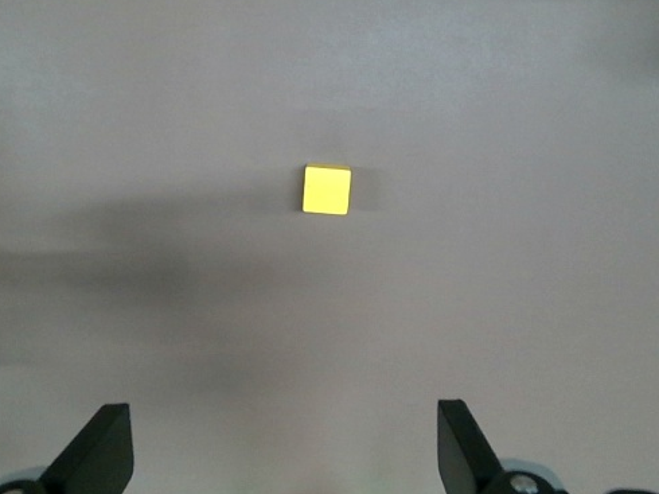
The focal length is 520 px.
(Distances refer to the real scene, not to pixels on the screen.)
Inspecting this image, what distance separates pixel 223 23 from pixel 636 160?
1.633 feet

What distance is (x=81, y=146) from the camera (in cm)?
60.0

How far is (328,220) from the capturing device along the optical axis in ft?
2.04

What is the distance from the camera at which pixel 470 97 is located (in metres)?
0.58

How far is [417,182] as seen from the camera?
2.001 feet

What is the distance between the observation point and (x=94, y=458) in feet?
0.42

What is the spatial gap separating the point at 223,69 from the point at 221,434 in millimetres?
466

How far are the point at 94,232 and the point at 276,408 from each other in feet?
1.05

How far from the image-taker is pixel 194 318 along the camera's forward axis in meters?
0.66

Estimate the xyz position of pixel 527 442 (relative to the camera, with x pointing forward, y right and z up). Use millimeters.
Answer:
(699, 261, -256)

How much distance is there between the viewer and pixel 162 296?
649 mm

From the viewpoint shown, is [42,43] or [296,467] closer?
[42,43]

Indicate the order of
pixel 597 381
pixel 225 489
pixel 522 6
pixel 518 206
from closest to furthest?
pixel 522 6
pixel 518 206
pixel 597 381
pixel 225 489

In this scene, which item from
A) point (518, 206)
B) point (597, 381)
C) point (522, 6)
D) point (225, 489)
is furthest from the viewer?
point (225, 489)

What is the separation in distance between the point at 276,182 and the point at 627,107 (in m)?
0.41

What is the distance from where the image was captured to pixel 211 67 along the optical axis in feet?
1.89

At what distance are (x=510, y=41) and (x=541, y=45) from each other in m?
0.04

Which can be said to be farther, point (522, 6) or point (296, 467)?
point (296, 467)

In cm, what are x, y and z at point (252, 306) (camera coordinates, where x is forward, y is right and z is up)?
(65.2, -9.7, -7.3)

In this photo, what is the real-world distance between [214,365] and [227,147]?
0.28 m

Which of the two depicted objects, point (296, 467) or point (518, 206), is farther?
point (296, 467)

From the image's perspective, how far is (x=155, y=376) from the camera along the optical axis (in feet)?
2.22

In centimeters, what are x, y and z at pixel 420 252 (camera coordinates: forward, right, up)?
(63.2, 10.9, -0.6)
